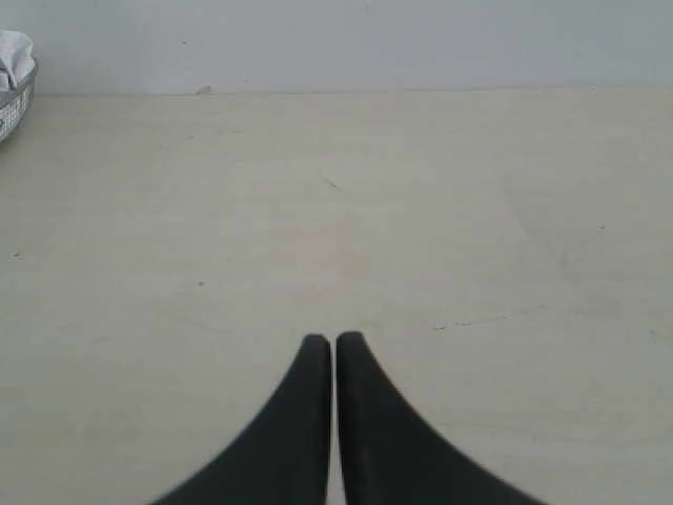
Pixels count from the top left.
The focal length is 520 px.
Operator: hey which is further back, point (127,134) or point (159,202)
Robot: point (127,134)
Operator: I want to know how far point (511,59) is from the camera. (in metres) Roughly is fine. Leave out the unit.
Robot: 0.62
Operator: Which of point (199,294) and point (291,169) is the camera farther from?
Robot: point (291,169)
